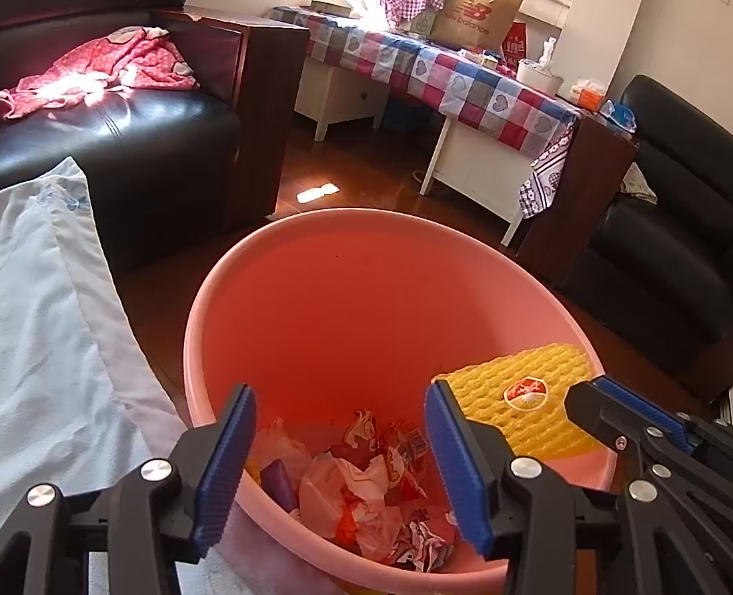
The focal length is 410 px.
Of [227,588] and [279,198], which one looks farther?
[279,198]

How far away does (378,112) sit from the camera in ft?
6.08

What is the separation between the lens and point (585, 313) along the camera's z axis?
1201mm

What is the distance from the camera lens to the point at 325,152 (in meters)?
1.57

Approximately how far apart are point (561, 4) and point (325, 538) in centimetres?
202.5

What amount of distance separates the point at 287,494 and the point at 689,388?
1410mm

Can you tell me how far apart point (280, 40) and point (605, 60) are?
134.8cm

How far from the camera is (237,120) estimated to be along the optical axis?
0.80 meters

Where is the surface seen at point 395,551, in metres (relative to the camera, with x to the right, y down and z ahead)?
(0.020, 0.160, 0.223)

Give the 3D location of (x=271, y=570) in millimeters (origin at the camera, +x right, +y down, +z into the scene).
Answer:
(-35, 104, 128)

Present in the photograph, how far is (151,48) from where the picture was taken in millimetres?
801

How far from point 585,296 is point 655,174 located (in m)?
0.58

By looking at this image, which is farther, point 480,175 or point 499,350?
point 480,175

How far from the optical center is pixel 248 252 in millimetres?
204

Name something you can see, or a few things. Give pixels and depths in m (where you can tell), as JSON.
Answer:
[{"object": "black armchair", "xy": [94, 104], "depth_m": 0.661}, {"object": "pink plastic basin", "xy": [387, 250], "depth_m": 0.274}, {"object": "black sofa", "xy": [681, 236], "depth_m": 1.020}, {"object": "checked-cloth table", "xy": [447, 82], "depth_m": 1.189}, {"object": "yellow foam fruit net", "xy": [521, 397]}]

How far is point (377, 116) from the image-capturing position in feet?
6.14

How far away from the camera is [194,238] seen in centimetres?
91.8

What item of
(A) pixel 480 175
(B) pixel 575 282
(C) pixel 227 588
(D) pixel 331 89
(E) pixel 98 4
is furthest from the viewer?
(D) pixel 331 89
